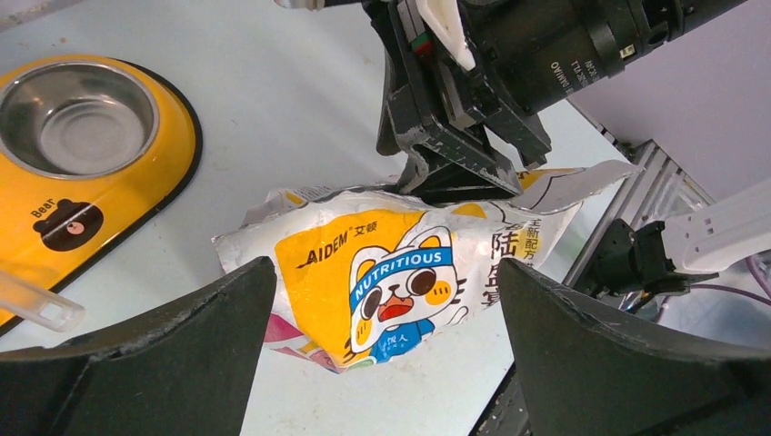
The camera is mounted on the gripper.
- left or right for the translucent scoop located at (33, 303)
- Left.
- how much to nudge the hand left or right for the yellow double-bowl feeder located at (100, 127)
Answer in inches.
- Left by 12.6 in.
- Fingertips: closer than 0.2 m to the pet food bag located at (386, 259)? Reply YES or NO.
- YES.
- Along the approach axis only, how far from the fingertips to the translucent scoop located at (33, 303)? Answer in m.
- 0.064 m.
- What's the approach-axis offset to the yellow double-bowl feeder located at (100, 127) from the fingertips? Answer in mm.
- 276 mm.
